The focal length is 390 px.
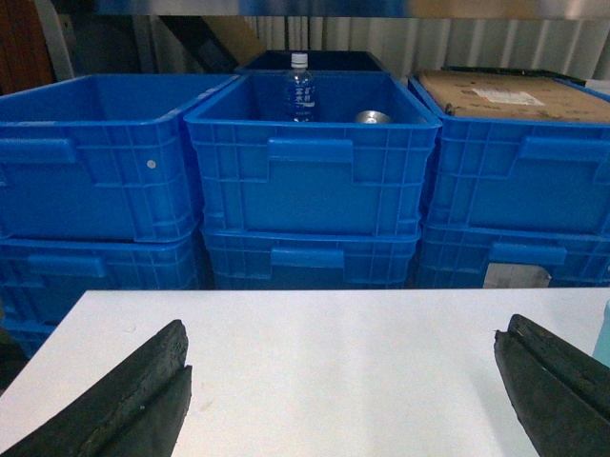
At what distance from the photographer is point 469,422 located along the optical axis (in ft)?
1.142

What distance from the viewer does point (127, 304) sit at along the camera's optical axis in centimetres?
48.7

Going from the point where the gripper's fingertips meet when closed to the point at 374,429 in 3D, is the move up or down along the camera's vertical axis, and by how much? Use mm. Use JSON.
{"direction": "down", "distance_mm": 148}

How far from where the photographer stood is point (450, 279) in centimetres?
60.9

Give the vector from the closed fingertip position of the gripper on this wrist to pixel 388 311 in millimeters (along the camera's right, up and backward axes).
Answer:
(83, -68, -376)

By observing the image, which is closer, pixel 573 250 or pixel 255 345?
pixel 255 345

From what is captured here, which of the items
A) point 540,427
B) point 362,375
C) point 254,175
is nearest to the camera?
point 540,427

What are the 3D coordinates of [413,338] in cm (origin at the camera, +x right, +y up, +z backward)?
(11.3, -11.4, -44.0)

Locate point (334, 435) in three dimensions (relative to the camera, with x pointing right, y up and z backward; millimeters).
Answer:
(18, -173, -337)

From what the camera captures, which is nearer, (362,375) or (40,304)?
(362,375)

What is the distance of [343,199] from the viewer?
50.6 centimetres

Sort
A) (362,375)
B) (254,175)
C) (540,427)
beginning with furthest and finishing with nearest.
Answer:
(254,175)
(362,375)
(540,427)

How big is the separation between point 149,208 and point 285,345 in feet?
0.782

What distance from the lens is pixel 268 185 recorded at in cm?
49.9

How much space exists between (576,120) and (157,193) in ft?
1.847

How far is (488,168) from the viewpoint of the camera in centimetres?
51.3

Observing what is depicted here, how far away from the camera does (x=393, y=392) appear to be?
37.6 cm

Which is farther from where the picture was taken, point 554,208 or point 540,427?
point 554,208

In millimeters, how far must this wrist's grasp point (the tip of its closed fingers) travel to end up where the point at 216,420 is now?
302

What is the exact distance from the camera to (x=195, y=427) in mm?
343

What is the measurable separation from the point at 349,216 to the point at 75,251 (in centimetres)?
36.9

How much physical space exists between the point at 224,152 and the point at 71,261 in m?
0.252

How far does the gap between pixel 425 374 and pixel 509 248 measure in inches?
10.29

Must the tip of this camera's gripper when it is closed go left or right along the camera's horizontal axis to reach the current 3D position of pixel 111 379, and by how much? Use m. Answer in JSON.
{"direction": "left", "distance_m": 0.049}

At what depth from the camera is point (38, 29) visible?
2.541 ft

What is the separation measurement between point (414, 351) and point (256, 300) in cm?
20.2

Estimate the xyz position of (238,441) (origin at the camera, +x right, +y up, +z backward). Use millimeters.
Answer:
(-65, -176, -332)
